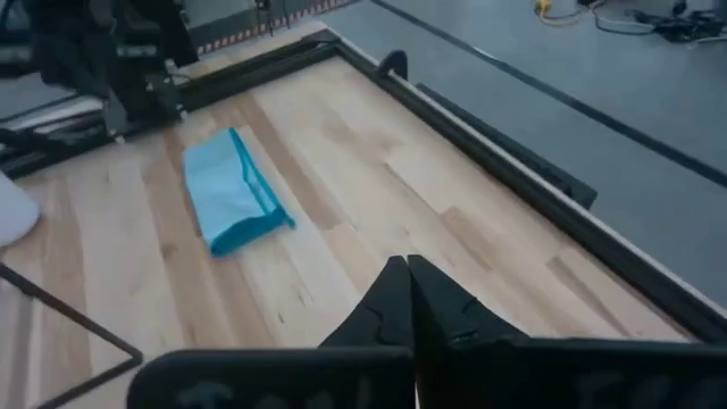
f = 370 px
grip width for the blue cloth at [239, 209] (mm): 92
distance camera to the white mug at [18, 208] (mm): 478
estimated 3D distance, the blue cloth at [239, 209] to the white mug at [18, 208] (mm): 300
